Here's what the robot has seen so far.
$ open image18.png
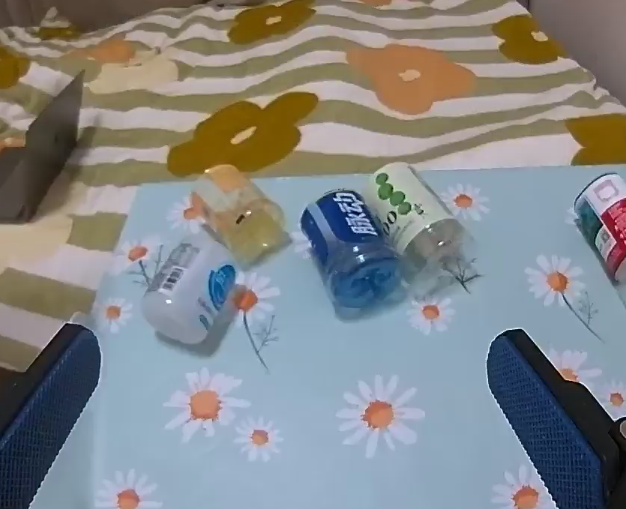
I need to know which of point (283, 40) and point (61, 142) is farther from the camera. point (283, 40)
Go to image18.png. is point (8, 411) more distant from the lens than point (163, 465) no
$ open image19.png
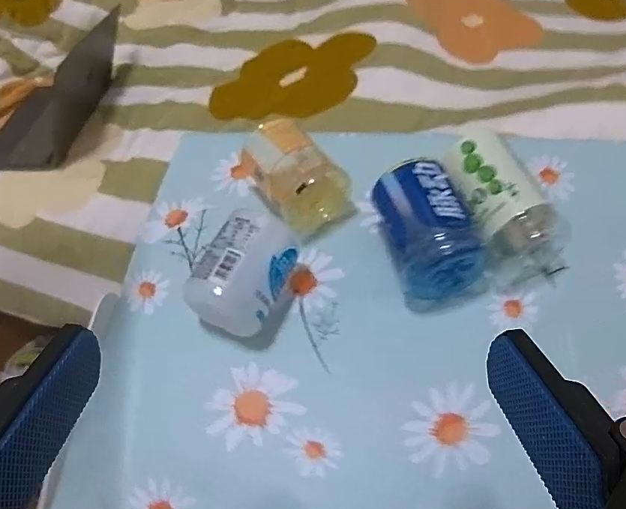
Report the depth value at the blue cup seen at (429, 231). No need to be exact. 0.30 m
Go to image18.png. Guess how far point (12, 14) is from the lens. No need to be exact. 1.28 m
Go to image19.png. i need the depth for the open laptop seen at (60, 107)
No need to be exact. 0.65 m
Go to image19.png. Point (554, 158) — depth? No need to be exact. 0.39 m
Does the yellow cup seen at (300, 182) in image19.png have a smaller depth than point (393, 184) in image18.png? yes
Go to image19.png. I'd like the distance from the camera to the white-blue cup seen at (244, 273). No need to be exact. 0.30 m
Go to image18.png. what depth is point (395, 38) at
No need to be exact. 1.07 m
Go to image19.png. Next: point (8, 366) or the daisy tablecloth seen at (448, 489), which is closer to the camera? the daisy tablecloth seen at (448, 489)
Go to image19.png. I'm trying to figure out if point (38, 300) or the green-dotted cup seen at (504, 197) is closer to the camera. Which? the green-dotted cup seen at (504, 197)
